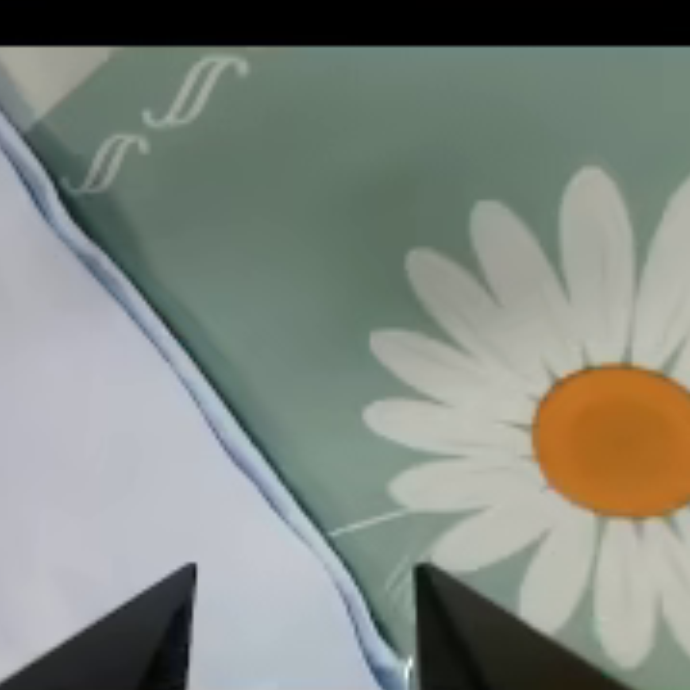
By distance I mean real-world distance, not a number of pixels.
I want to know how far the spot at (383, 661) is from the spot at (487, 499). Approximately 7.1 cm.
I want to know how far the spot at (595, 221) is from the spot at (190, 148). Approximately 10.0 cm.
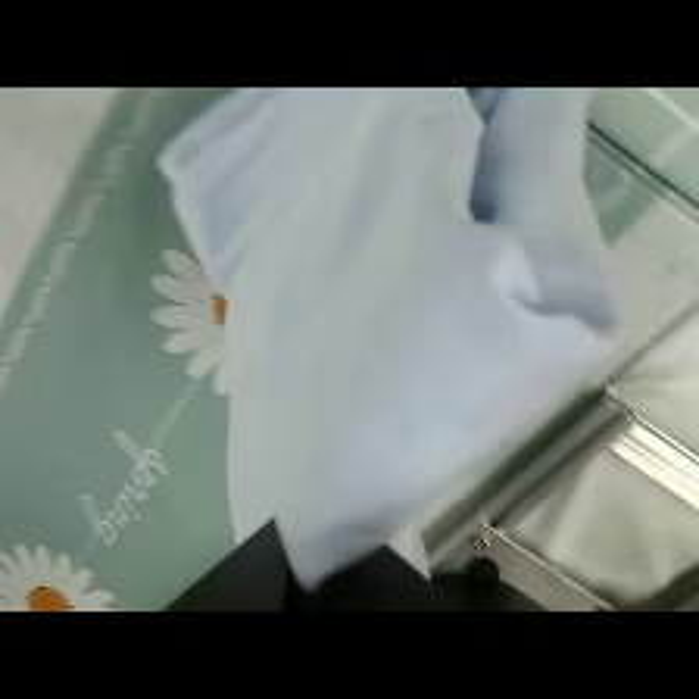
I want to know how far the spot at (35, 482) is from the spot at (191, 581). Approximately 14.3 cm.
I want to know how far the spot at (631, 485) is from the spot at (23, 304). Approximately 41.6 cm.
